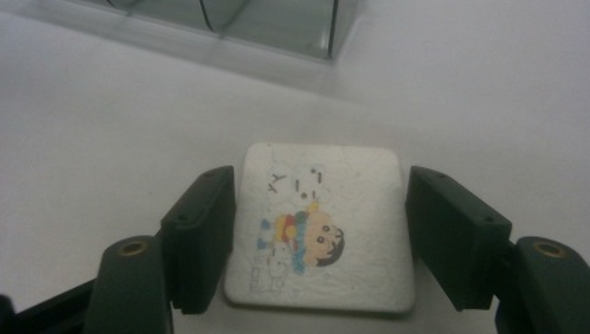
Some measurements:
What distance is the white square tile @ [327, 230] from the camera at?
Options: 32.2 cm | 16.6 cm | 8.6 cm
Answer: 8.6 cm
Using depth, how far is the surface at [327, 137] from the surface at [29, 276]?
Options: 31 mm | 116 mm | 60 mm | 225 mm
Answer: 116 mm
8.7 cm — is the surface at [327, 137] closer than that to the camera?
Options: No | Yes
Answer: No
